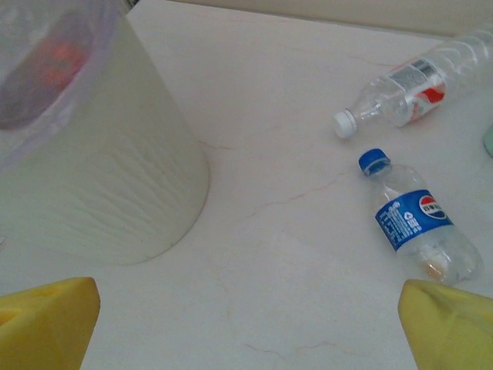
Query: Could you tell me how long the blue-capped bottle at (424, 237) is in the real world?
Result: 153 mm.
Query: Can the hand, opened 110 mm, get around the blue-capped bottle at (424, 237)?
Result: Yes.
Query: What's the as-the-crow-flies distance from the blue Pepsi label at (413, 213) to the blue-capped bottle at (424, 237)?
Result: 23 mm.
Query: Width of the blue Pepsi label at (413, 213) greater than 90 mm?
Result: No.
